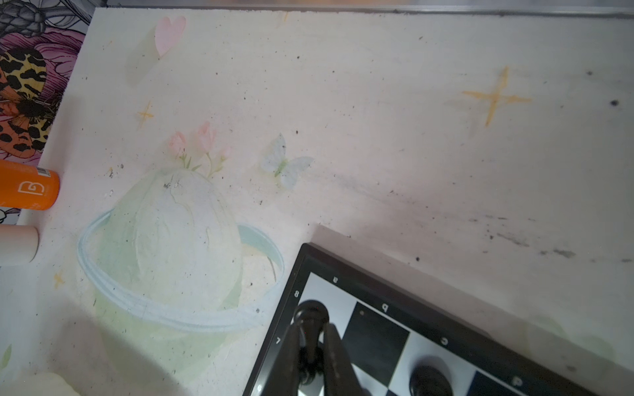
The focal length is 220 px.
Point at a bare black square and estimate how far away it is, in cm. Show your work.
Location: (375, 339)
Edges: (362, 369), (383, 317)
Size in the image = √((383 - 362)² + (369 - 317)²) = 56 px
Physical size ≈ 3.1 cm
Distance = focal length × physical size / size in the image = 220 × 3.1 / 56 = 12.2 cm
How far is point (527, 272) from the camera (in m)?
0.12
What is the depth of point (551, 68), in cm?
13.0
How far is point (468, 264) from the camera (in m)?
0.13
